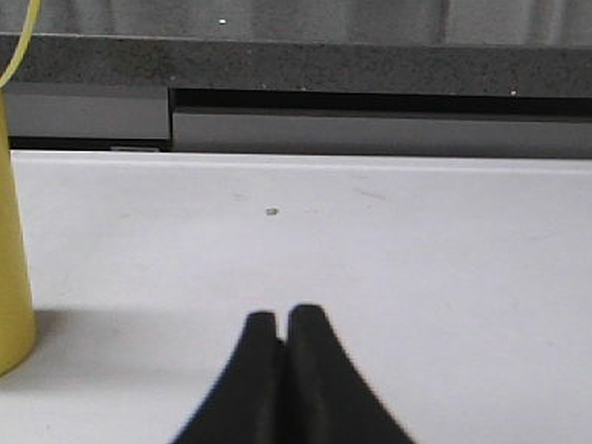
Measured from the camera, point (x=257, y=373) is 9.4 cm away.
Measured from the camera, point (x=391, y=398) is 36.8 cm away.
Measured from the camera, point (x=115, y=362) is 38.4 cm away.
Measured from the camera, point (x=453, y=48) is 54.8 cm away.
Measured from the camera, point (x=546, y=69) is 55.5 cm away.
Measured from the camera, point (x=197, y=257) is 46.8 cm away.
